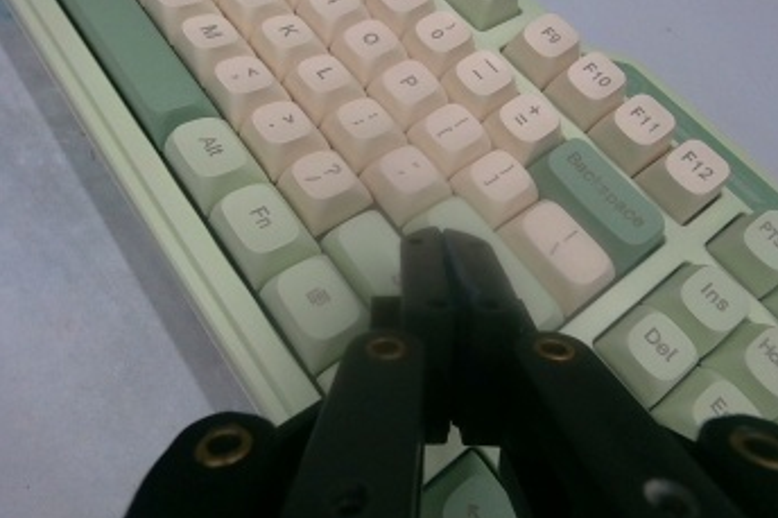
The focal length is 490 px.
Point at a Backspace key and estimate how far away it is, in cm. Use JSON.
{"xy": [600, 200], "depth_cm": 12.4}
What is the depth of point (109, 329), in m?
0.122
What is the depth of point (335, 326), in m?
0.102
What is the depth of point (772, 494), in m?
0.052
